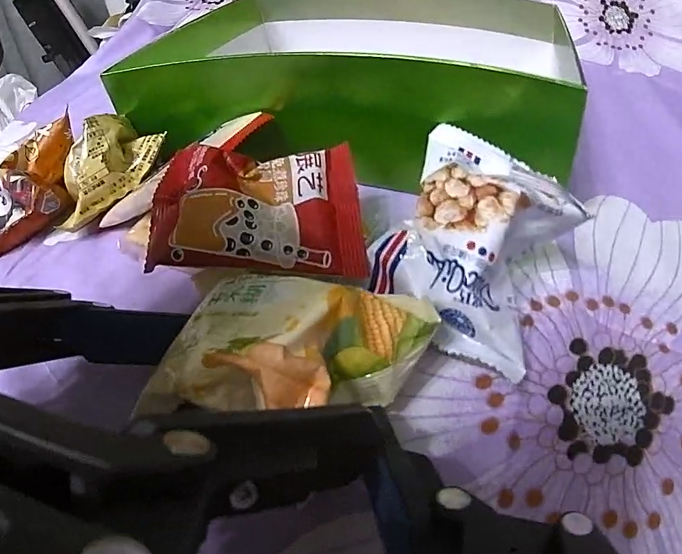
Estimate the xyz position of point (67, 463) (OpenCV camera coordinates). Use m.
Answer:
(-0.033, 0.022, 0.040)

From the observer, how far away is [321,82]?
0.180 meters

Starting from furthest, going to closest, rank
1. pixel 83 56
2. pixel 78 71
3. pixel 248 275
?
1. pixel 83 56
2. pixel 78 71
3. pixel 248 275

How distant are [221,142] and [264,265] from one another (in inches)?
2.99

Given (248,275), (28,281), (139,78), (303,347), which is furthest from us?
(139,78)

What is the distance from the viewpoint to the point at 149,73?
0.679ft

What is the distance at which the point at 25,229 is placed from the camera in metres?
0.208

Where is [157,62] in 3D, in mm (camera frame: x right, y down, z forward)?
(-127, -159, 261)

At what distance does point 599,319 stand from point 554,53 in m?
0.234

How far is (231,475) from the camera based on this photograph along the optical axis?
5.8cm

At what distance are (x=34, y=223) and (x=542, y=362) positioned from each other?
0.272 m

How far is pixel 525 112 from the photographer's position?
0.152 metres

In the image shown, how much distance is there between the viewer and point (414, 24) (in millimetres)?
313

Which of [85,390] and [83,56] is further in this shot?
[83,56]

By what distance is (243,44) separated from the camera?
34.3 cm

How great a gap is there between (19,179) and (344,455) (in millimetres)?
224

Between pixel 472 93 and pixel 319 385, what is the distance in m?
0.129

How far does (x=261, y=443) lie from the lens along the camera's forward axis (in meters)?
0.068

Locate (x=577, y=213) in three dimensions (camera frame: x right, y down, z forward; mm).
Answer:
(84, -23, 132)

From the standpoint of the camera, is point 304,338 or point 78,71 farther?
point 78,71

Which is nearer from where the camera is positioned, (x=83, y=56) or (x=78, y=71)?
(x=78, y=71)

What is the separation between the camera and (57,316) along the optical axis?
108 mm

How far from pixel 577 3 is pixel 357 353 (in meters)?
0.533
